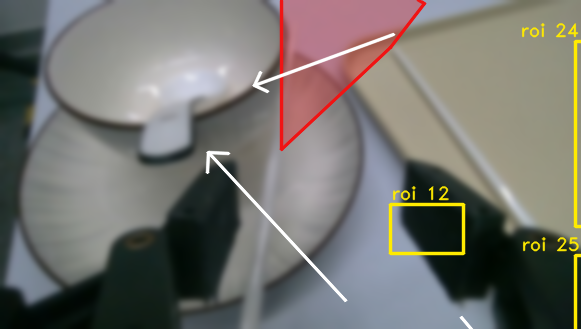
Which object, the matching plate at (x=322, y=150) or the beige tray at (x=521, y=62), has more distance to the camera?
The beige tray is the farther one.

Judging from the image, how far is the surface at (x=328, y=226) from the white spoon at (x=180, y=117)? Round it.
The distance is about 0.08 metres.

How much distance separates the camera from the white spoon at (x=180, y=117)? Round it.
0.10 metres.

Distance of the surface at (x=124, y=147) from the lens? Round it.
It's 0.13 metres away.

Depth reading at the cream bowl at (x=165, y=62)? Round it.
0.19 metres, roughly.

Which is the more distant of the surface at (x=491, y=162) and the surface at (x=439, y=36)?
Farther: the surface at (x=439, y=36)

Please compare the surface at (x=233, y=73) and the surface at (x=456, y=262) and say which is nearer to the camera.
The surface at (x=456, y=262), it seems.

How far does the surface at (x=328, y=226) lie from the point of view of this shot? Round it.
Estimated at 0.14 metres.

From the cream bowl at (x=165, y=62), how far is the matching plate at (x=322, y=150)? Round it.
Looks like 0.11 metres.

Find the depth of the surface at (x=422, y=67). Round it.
The camera is 0.24 metres from the surface at (x=422, y=67).

